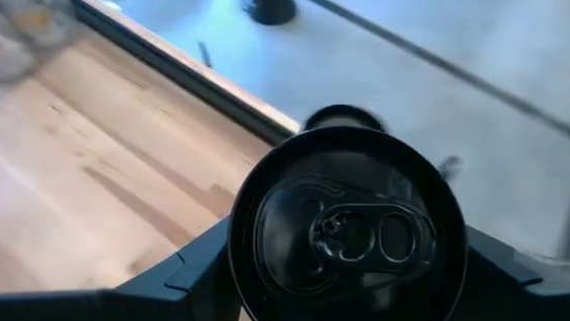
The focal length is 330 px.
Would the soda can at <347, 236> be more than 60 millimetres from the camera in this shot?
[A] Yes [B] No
[A] Yes
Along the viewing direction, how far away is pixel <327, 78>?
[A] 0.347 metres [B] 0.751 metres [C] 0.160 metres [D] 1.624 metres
[D] 1.624 metres
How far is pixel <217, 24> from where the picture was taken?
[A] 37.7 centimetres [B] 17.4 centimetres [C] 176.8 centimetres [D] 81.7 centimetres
[C] 176.8 centimetres
